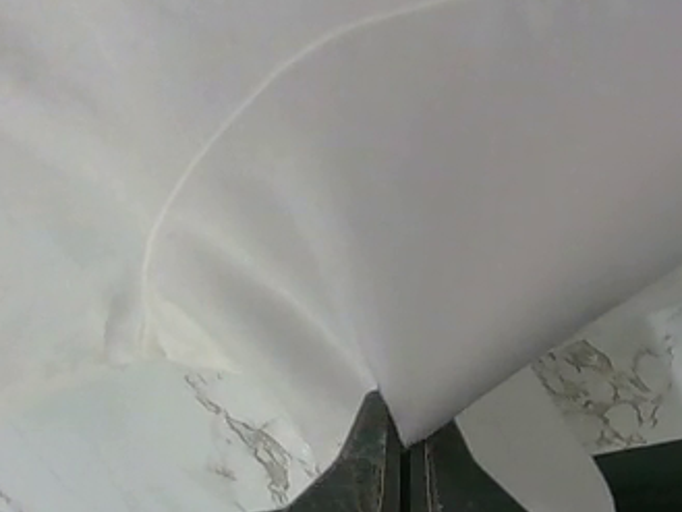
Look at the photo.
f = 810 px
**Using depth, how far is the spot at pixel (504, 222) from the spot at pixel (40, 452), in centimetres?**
Roughly 20.4 cm

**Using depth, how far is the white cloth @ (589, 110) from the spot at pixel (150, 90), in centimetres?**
Roughly 11.9 cm

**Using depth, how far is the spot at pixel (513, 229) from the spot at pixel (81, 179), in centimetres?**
Roughly 13.2 cm

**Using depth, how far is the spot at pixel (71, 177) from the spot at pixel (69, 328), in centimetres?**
Roughly 5.5 cm

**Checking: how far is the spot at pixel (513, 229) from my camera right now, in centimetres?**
Roughly 20.3 cm

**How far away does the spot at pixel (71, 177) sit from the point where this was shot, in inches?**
Roughly 10.0 in

